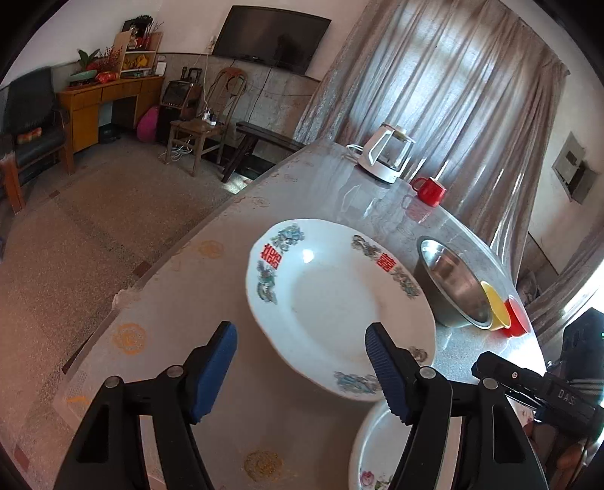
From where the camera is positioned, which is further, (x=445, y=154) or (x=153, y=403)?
(x=445, y=154)

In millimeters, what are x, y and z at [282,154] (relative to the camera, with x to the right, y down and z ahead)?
(-174, -811, 1961)

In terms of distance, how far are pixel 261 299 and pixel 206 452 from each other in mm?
116

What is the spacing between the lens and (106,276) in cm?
85.9

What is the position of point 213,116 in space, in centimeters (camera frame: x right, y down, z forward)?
(-79.6, -119.5, 178.3)

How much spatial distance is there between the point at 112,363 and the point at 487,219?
86.10 inches

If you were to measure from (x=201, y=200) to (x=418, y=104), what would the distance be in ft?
5.98

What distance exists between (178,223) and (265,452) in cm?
145.6

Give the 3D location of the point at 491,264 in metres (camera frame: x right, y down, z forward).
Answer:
(0.712, 0.054, 0.655)

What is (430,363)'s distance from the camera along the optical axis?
16.4 centimetres

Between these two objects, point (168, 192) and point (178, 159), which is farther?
point (178, 159)

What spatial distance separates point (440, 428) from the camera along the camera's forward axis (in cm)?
4.0

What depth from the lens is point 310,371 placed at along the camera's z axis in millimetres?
131

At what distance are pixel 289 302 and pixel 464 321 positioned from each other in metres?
0.23

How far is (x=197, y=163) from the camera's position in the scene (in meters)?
1.74

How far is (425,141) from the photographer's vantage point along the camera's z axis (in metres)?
1.56

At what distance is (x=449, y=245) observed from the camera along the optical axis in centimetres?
53.1

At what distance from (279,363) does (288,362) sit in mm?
43

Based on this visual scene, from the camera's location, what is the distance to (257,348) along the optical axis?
165 millimetres

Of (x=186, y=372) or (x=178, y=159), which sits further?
(x=178, y=159)

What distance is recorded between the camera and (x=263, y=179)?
14.56 inches

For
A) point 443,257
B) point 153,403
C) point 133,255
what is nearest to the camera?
point 153,403

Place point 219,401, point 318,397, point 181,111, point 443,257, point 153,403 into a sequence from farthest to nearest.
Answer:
point 181,111 > point 443,257 > point 318,397 > point 219,401 > point 153,403
